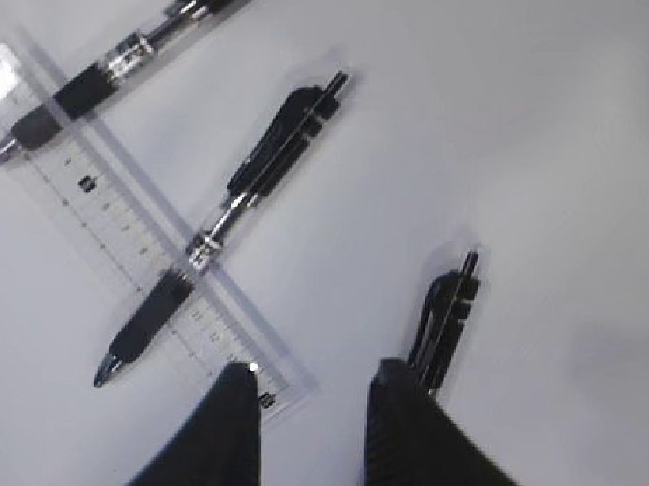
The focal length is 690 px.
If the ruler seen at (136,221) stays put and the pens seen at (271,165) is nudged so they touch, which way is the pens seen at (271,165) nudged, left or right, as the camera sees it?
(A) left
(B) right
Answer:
(A)
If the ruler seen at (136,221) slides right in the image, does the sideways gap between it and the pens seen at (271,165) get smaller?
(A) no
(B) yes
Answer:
(B)
